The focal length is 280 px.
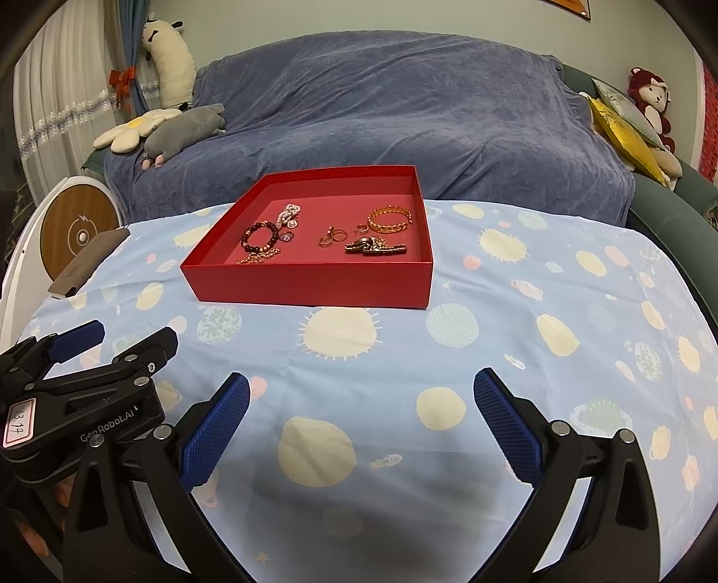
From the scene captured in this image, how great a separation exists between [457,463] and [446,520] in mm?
39

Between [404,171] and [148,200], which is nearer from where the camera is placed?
[404,171]

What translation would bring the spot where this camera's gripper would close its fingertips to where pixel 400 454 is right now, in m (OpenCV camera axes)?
(0.025, 0.066, 0.021)

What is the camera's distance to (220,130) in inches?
42.08

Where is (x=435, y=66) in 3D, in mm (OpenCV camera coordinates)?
(332, -984, 878)

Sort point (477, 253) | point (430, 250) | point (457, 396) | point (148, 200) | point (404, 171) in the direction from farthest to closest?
1. point (148, 200)
2. point (404, 171)
3. point (477, 253)
4. point (430, 250)
5. point (457, 396)

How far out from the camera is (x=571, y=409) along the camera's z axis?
0.495ft

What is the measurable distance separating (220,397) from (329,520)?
0.111m

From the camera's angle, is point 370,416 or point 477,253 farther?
point 477,253

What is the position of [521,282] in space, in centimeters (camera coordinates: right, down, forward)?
(17.0, -0.9, 25.3)

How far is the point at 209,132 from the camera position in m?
1.001

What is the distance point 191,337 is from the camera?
0.748ft

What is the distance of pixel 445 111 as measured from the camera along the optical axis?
89.9 cm

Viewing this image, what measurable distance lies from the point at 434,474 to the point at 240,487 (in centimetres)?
12.4

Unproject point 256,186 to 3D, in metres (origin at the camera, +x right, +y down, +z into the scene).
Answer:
(-0.156, -0.159, 0.378)

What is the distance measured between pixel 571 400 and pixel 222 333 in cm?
30.6

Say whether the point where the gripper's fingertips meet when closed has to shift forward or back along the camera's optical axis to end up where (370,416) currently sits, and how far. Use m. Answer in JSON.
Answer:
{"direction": "forward", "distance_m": 0.044}

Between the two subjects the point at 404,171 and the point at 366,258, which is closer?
the point at 366,258

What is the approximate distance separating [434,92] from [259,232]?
1.027m

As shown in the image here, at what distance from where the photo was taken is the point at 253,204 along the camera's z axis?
374 millimetres

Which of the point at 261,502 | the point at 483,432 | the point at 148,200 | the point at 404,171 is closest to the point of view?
the point at 261,502

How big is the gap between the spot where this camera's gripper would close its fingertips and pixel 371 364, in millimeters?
77

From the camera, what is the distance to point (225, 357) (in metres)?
0.212

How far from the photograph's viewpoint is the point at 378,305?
0.783 feet

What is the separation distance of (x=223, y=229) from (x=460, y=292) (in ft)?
0.918

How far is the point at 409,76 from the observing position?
895mm

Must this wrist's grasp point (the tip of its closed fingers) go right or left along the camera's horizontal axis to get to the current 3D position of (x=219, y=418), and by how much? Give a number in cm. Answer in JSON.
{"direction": "left", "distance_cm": 4.6}
